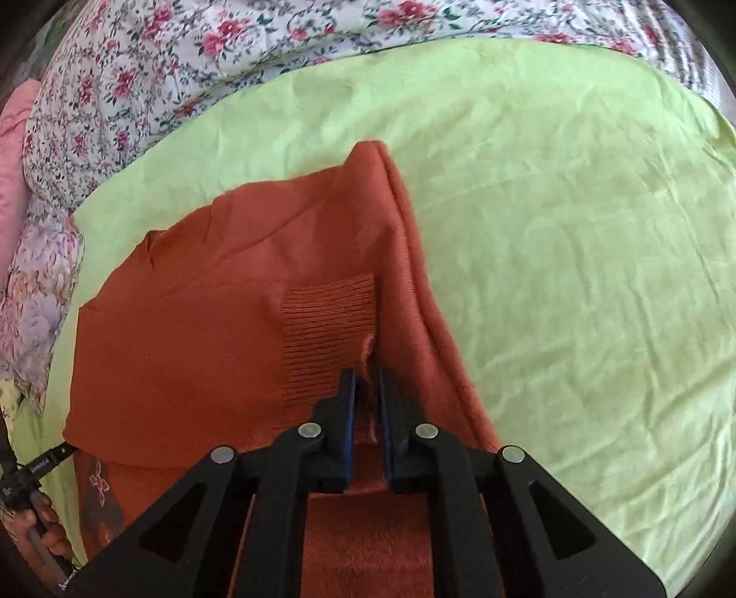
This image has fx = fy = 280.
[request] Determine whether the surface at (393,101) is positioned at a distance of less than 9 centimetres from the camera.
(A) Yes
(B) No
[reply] (B)
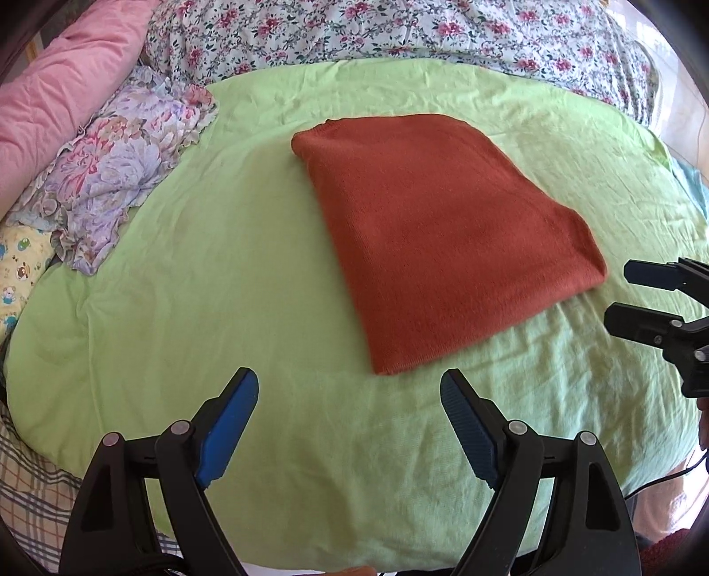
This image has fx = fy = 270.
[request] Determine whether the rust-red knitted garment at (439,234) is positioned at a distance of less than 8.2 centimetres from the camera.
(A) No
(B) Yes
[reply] (A)
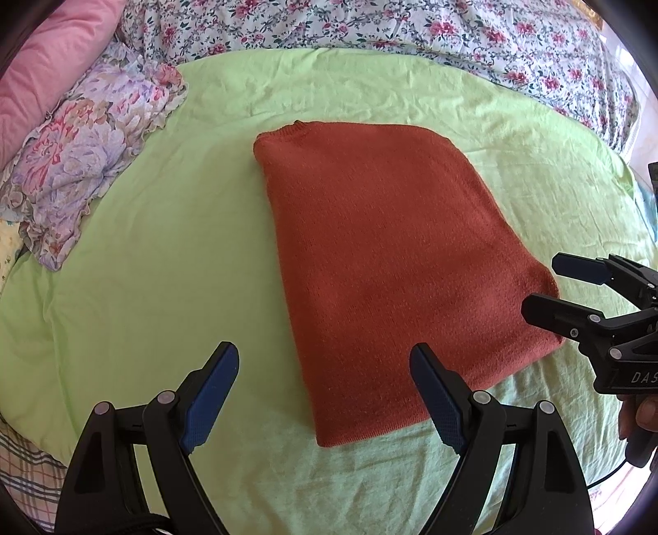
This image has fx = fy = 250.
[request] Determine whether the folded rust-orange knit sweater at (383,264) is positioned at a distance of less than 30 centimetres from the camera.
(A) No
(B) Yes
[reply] (B)
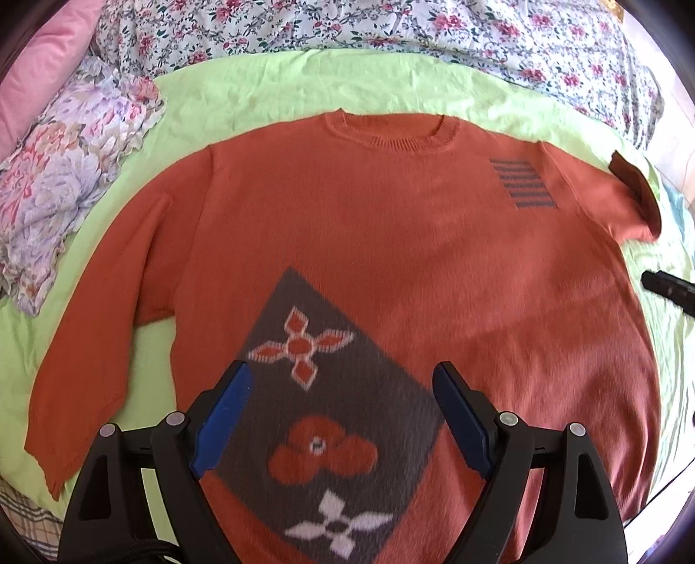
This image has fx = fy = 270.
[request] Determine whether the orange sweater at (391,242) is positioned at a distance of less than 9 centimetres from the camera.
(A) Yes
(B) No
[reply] (B)
